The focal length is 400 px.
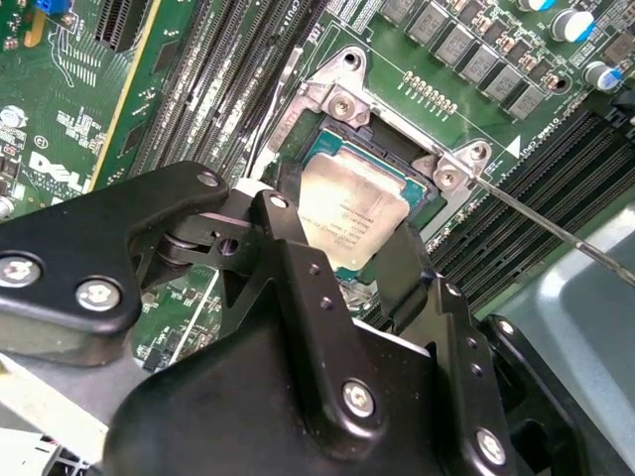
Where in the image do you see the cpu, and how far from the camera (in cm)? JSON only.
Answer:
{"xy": [359, 206], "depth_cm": 14.7}

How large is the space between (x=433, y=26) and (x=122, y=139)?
10.0cm

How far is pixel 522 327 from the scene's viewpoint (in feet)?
0.548

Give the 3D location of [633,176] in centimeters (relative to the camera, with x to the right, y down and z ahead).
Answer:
(11.5, -2.2, 14.1)

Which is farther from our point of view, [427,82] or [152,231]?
[427,82]

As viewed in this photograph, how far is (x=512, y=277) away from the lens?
17.0cm

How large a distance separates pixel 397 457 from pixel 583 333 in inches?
4.73

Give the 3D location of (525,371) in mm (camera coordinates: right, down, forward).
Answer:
(54, 35, 100)

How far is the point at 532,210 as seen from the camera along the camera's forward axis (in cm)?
15.2

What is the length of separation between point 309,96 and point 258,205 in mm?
48

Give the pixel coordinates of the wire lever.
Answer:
(556, 233)

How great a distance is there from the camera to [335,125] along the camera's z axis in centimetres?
13.6

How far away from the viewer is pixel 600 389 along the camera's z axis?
0.131 metres

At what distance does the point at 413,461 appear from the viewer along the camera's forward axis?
0.064 m

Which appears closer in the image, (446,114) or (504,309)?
(446,114)

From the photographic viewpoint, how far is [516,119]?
0.443ft

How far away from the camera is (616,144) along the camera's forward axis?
0.442ft

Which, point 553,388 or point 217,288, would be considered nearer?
point 553,388
